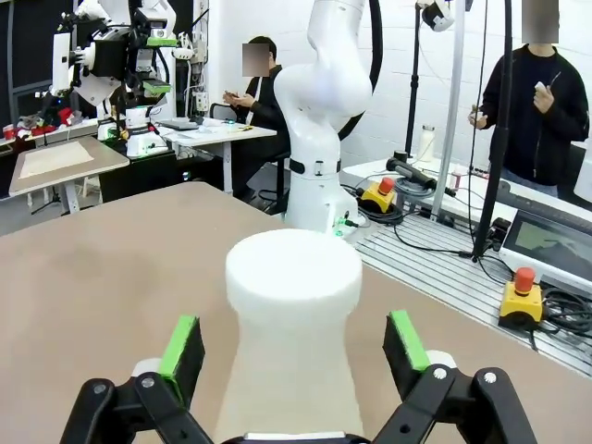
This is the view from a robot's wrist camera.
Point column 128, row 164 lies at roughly 137 centimeters from the camera.
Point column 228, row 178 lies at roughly 190 centimeters from the camera.
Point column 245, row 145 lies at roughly 216 centimeters from the camera.
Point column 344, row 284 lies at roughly 11 centimeters from the camera.
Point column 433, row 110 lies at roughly 220 centimeters from the camera.
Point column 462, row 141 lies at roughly 205 centimeters from the camera.
